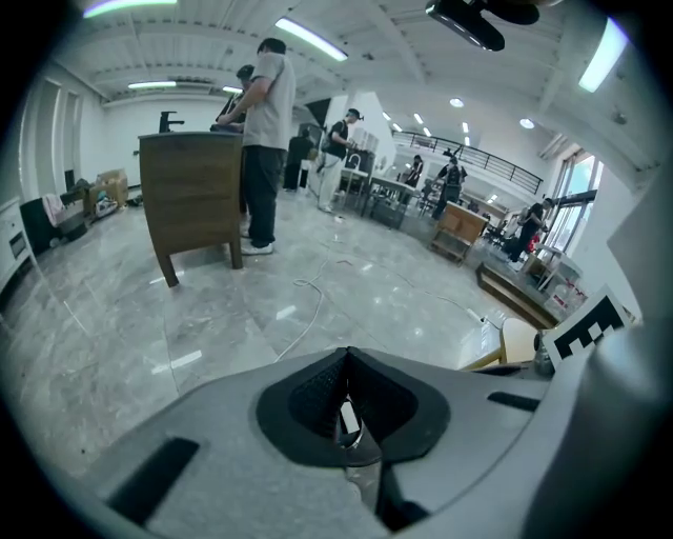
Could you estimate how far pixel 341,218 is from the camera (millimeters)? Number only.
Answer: 2348
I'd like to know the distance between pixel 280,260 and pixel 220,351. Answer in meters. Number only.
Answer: 0.707
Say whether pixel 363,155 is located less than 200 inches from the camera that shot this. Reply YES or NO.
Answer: YES
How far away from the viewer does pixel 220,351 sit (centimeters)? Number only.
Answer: 48.5
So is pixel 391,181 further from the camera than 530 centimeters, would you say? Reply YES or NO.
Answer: NO
